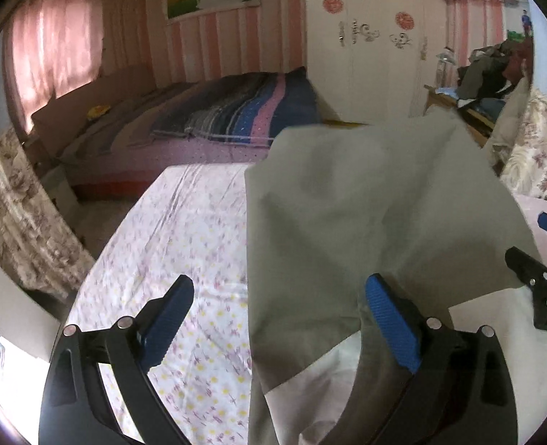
> How much is the distance from point (245, 161) to point (322, 30)? [feet] Tell me briefly.
Straight-line distance, point (245, 161) to point (322, 30): 5.7 feet.
> How much is the distance from point (198, 58) to point (184, 271)? [feet] Tell me briefly.
Straight-line distance, point (198, 58) to point (184, 271): 10.6 feet.
> How much is the distance from point (357, 44) to point (178, 91)? [feet] Tell me briefly.
Straight-line distance, point (357, 44) to point (178, 91): 6.3 feet.
> Find the depth of point (357, 44). [feet] Answer in a sentence.
The distance from the camera to point (357, 44) is 5.2 feet.
> Point (178, 91) nearer to the lens than point (245, 161)?
no
